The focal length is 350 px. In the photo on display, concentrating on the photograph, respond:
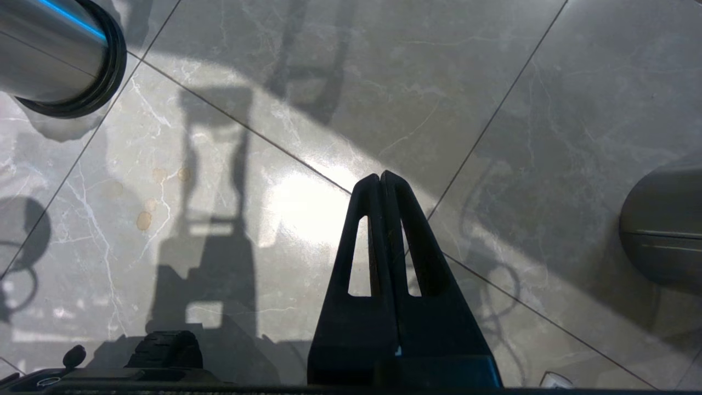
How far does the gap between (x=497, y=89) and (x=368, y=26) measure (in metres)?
0.253

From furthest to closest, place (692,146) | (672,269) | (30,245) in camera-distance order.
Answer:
(30,245) → (692,146) → (672,269)

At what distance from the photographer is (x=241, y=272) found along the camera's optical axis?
24.54 inches

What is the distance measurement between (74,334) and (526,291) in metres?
0.813

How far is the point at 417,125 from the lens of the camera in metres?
0.615

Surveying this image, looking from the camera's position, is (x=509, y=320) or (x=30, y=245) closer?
(x=509, y=320)

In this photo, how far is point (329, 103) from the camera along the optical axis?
2.047 ft

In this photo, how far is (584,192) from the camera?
1.951ft

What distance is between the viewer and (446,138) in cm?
61.1

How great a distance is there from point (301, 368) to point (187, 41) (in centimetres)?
62.5

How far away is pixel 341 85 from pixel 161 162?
0.357m

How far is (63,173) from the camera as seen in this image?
0.644 m

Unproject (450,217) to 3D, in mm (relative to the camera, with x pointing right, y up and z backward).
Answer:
(173, -29, -605)

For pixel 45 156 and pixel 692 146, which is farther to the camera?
pixel 45 156

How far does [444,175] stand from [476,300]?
22.2cm

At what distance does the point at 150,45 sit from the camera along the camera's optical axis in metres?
0.641

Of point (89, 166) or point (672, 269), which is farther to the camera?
point (89, 166)

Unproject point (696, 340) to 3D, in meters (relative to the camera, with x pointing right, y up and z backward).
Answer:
(0.579, -0.233, -0.578)

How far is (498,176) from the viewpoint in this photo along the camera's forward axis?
0.603 m

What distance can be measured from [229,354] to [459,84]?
0.629 m

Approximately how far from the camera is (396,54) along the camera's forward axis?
0.620 metres

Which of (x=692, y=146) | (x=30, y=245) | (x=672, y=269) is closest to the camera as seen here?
(x=672, y=269)

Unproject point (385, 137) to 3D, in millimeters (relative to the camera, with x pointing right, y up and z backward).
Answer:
(61, 111, -617)
